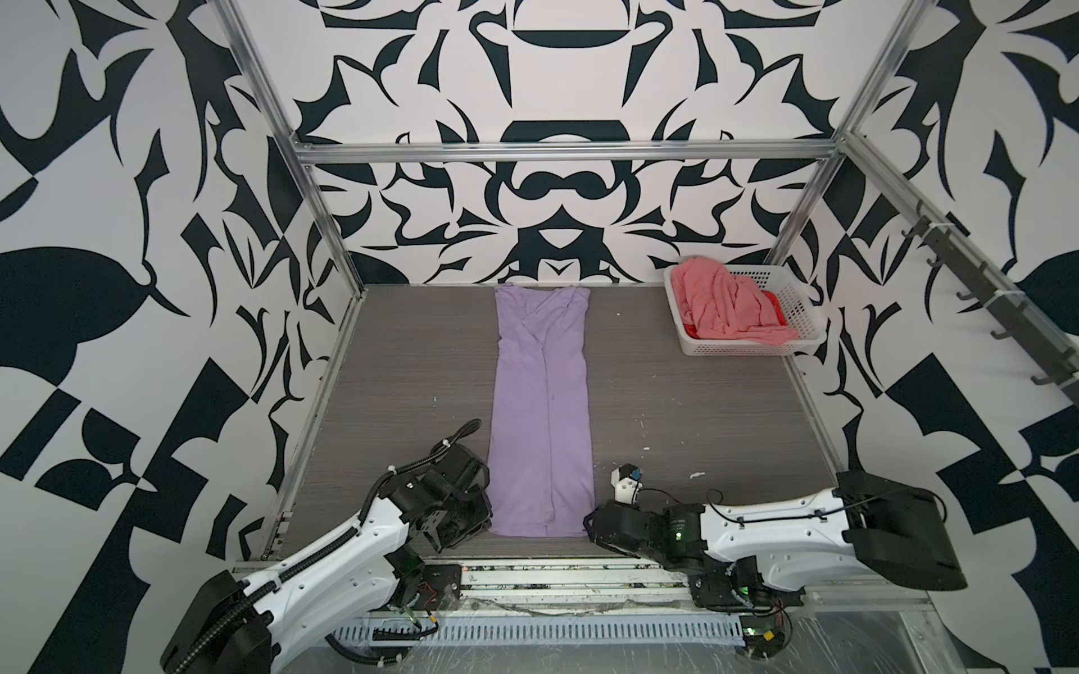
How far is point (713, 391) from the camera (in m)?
1.031
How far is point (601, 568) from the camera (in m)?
0.785
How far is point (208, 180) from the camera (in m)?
0.720
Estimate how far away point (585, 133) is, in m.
0.959
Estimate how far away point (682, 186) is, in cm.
105.3
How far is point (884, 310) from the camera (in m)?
0.836
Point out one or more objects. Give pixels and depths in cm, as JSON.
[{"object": "aluminium frame", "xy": [858, 151], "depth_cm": 86.7}, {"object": "white plastic laundry basket", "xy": [799, 313], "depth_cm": 107.7}, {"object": "small electronics board", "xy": [760, 633], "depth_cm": 71.7}, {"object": "red t-shirt", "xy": [780, 315], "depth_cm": 109.1}]
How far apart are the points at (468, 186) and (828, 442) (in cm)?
103.6
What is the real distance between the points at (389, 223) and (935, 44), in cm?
116.7
